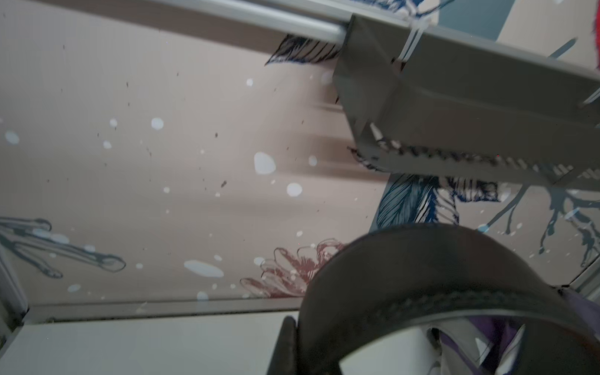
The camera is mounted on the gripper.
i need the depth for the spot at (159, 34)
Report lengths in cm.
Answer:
I'd estimate 24.9 centimeters.
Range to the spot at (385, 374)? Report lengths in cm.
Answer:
Close to 38.7 centimeters.
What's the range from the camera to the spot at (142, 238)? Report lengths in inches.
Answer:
Around 14.4 inches.
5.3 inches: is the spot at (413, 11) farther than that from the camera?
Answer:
yes
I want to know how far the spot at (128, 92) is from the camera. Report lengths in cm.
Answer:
It's about 27.0 centimeters away.
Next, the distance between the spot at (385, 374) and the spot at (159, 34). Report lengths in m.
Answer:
0.513 meters or so.
